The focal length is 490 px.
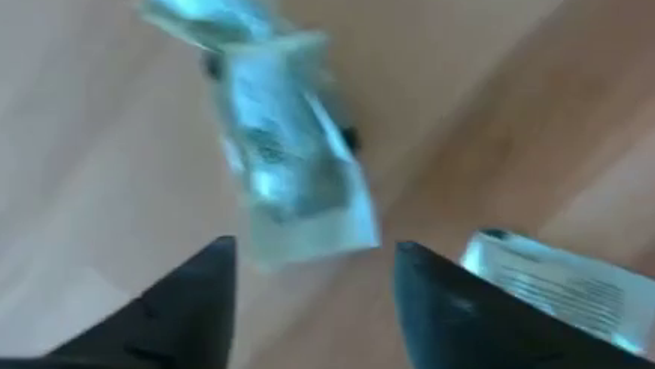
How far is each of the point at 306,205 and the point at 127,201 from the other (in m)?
0.05

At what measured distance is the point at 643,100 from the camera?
0.14 metres

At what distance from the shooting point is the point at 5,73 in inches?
4.71

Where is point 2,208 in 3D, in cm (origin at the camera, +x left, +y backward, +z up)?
(9.4, -13.2, -0.7)

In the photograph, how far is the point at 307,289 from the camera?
14.7cm

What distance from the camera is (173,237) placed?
0.14 meters

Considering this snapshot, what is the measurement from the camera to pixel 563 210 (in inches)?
5.67

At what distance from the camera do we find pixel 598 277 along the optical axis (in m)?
0.15

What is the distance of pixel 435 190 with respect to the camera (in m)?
0.14

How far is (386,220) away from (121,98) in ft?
0.26

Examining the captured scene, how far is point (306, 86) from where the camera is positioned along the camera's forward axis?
4.78 inches

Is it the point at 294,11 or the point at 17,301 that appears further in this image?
the point at 17,301

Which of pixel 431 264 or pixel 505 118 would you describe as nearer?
pixel 431 264

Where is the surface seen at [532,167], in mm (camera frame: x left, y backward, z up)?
(-55, -139, 5)

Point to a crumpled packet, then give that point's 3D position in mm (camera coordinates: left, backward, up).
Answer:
[271,169], at (15, -126, 4)

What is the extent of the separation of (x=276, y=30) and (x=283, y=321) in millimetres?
86

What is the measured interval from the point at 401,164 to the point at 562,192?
46mm

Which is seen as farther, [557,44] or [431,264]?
[557,44]
